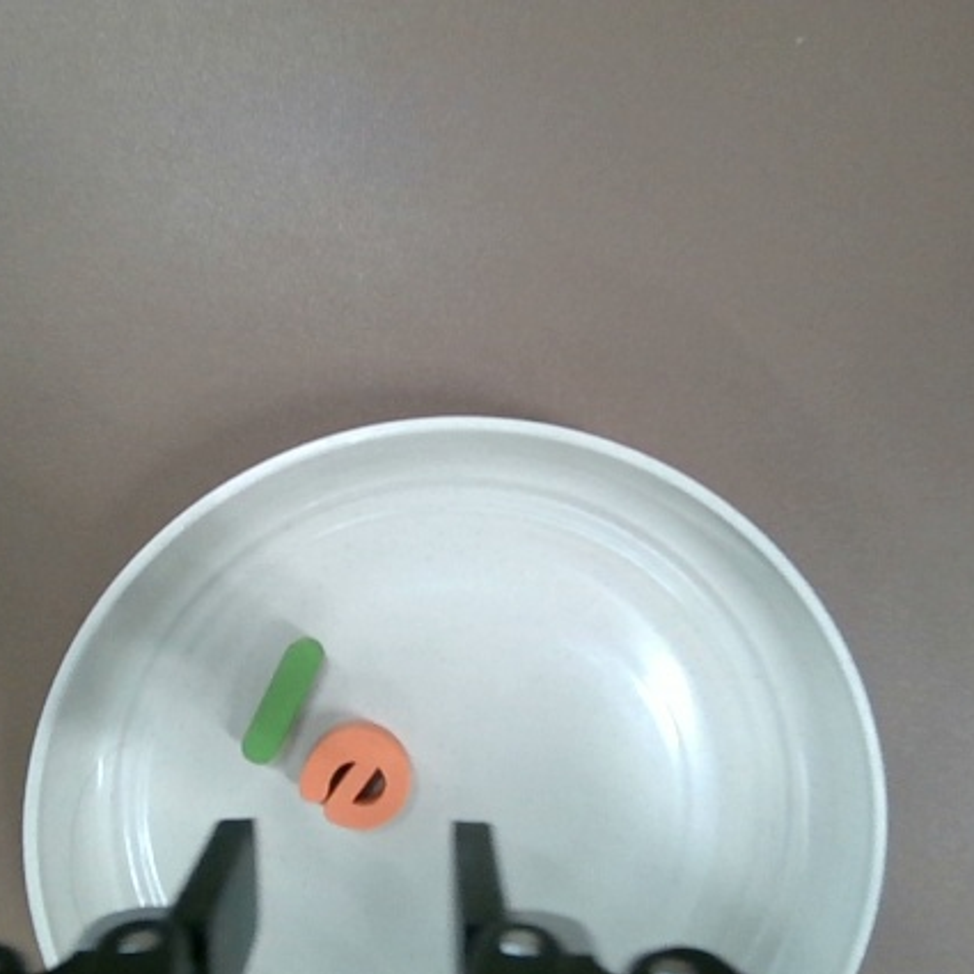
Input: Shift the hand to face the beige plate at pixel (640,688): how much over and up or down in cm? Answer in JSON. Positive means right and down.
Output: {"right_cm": 6.7, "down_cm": -2.0}
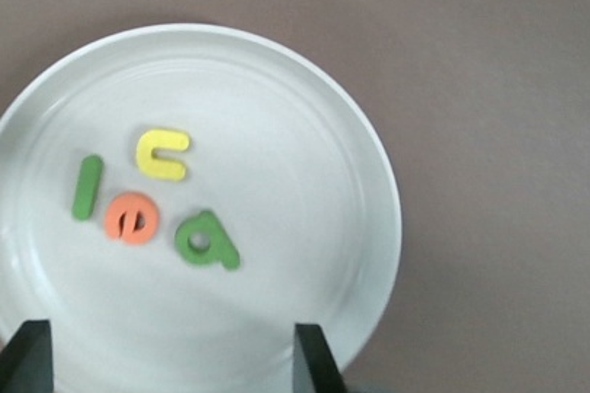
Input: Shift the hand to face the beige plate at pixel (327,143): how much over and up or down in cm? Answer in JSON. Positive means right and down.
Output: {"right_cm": 6.5, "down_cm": -4.8}
